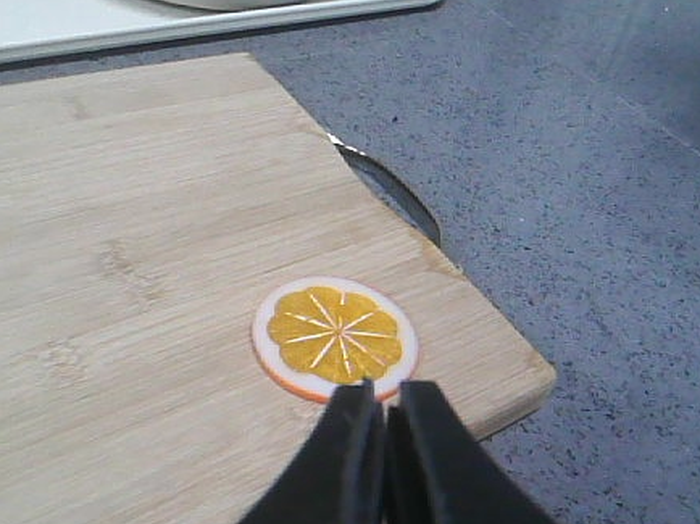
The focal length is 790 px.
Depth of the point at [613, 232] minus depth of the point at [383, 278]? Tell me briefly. The gap is 7.2 centimetres.
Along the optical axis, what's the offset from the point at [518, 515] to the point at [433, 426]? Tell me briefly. The point at [433, 426] sits 2.4 centimetres further back.
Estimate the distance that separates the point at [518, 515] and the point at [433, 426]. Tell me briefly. 2.5 centimetres
